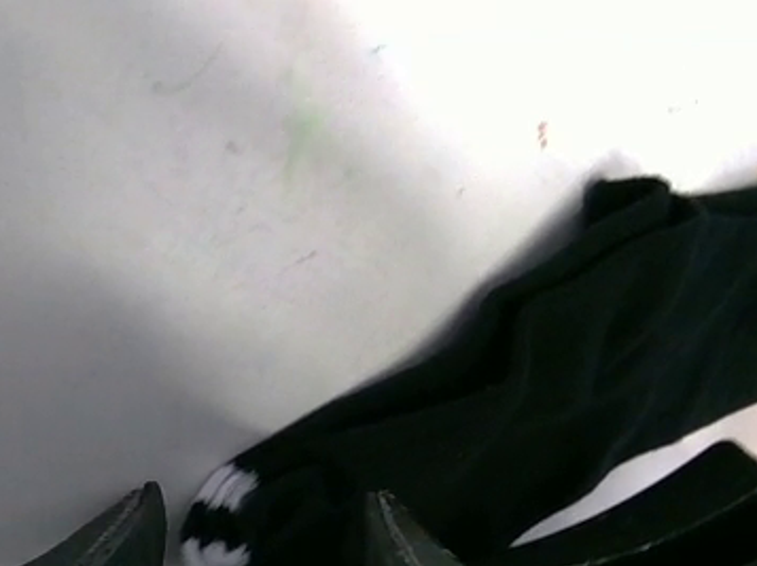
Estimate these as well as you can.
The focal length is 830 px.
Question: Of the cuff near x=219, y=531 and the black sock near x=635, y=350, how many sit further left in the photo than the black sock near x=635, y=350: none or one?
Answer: one

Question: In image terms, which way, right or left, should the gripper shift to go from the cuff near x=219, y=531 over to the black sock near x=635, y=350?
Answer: right

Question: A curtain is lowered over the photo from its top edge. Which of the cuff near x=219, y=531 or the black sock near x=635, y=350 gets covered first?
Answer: the black sock

